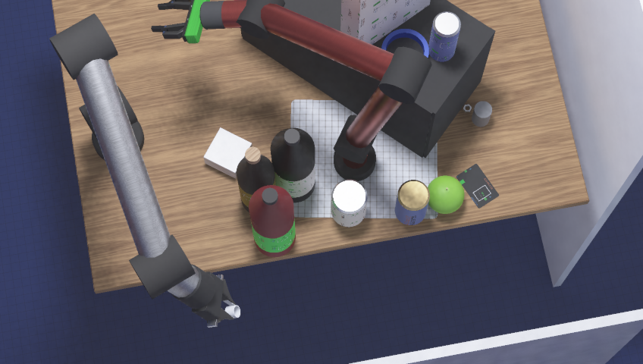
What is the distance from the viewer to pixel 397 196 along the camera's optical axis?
9.866 feet

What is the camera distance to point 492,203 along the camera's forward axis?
123.16 inches

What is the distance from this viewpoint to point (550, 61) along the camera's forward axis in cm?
322.2

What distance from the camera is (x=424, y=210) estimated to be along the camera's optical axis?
302.9cm

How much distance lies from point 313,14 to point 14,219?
1372 millimetres

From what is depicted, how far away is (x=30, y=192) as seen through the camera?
157.02 inches

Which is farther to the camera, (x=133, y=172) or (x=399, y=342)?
(x=399, y=342)

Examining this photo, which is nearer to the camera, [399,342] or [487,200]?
[487,200]

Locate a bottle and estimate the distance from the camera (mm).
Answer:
(272,221), 2857 mm

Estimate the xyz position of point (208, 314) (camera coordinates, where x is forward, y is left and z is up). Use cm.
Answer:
(273.3, 20.8, -24.5)

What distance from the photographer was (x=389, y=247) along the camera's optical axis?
12.940 ft

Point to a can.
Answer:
(412, 202)

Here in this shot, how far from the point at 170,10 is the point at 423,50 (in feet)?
2.115

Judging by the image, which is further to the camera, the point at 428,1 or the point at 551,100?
the point at 551,100

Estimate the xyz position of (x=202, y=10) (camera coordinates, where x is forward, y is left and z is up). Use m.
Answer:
(2.810, 0.226, 0.325)

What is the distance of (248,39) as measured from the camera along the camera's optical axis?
3215mm

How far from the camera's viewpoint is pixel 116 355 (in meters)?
3.860

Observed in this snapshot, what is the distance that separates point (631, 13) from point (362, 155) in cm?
60.6

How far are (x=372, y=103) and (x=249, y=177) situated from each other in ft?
1.106
